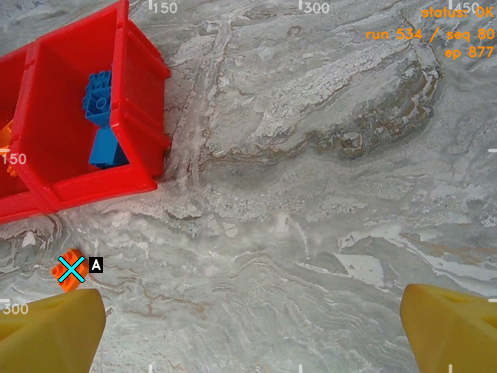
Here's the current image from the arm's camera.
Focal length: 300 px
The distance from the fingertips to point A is 27.8 cm.
